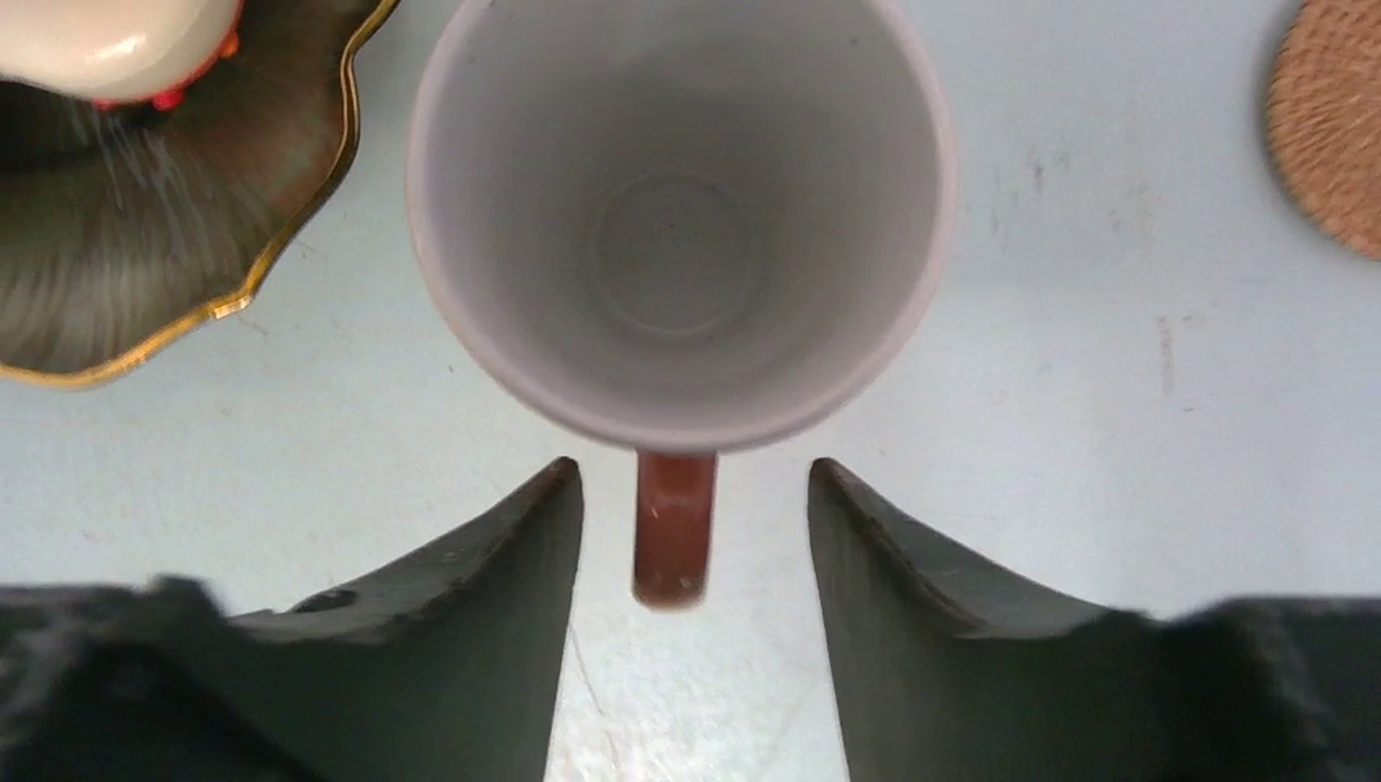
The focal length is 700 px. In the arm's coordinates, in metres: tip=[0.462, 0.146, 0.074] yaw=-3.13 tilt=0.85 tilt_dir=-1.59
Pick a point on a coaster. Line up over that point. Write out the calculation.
Coaster: pixel (1328, 123)
Where the gripper would land: (692, 476)
Gap right in the image ~ 0.200 m
Gap up in the image ~ 0.097 m
Image right, in the arm's axes = (cos(yaw), sin(yaw)) = (cos(-3.13), sin(-3.13)) = (-1.000, -0.012)
Image up, in the arm's axes = (-sin(yaw), cos(yaw)) = (0.012, -1.000)
Move = gap right * image right + gap up * image up = 0.200 * (-1.000, -0.012) + 0.097 * (0.012, -1.000) = (-0.199, -0.099) m
New position = tip + move = (0.462, 0.146) + (-0.199, -0.099) = (0.263, 0.047) m
Distance to move = sqrt((-0.199)**2 + (-0.099)**2) = 0.222 m
Already lined up (within 0.02 m)? 0.222 >= 0.02, so no
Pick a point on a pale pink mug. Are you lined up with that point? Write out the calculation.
Pale pink mug: pixel (681, 210)
Where the gripper would land: (692, 476)
Gap right in the image ~ -0.001 m
Gap up in the image ~ 0.066 m
Image right, in the arm's axes = (cos(yaw), sin(yaw)) = (cos(-3.13), sin(-3.13)) = (-1.000, -0.012)
Image up, in the arm's axes = (-sin(yaw), cos(yaw)) = (0.012, -1.000)
Move = gap right * image right + gap up * image up = -0.001 * (-1.000, -0.012) + 0.066 * (0.012, -1.000) = (0.002, -0.066) m
New position = tip + move = (0.462, 0.146) + (0.002, -0.066) = (0.464, 0.080) m
Distance to move = sqrt(0.002**2 + (-0.066)**2) = 0.066 m
Lined up (within 0.02 m)? 0.066 >= 0.02, so no
